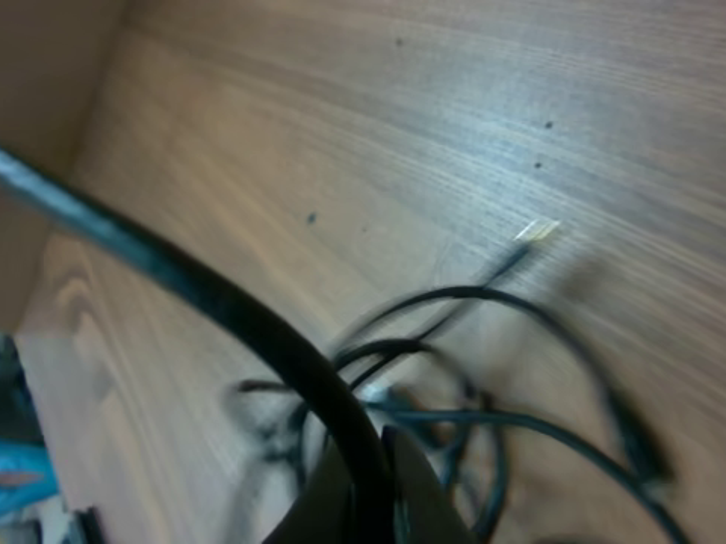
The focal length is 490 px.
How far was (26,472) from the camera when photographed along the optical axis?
1.959 m

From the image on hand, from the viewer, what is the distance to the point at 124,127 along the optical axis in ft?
1.962

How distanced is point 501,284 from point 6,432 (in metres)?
2.456

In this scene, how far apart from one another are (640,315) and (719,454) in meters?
0.059

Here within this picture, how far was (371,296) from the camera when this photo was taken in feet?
1.011

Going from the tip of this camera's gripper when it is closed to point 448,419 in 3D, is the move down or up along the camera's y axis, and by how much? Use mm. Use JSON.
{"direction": "down", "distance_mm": 43}

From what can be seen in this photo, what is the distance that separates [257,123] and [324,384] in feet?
1.262

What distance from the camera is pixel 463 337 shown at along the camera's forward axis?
262 mm

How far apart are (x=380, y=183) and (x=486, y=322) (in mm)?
116

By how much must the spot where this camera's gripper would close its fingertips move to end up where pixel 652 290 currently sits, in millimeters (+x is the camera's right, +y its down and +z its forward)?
(121, -27, 110)

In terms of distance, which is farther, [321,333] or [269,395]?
[269,395]

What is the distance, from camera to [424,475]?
0.072 metres

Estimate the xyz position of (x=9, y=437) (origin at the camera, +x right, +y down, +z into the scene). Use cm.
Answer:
(-145.4, 68.3, 204.8)

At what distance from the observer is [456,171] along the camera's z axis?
10.95 inches

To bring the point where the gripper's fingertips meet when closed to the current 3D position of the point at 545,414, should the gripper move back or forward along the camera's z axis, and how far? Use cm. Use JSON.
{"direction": "forward", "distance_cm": 13.4}

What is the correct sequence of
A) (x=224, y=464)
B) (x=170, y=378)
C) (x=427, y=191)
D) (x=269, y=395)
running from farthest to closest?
(x=170, y=378)
(x=224, y=464)
(x=269, y=395)
(x=427, y=191)

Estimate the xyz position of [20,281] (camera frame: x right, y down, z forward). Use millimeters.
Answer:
(-516, 15, 750)

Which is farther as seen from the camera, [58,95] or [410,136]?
[58,95]

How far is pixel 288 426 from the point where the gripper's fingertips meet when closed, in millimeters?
262

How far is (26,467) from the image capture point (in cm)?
194.6

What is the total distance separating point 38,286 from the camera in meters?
0.740

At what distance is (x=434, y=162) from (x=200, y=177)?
0.265 meters

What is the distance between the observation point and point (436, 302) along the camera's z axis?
276 mm

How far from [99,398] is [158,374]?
134 mm

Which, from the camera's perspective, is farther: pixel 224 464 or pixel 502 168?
pixel 224 464

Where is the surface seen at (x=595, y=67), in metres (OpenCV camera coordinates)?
(0.113, -0.099, 0.233)

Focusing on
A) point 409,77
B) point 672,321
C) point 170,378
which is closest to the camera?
point 672,321
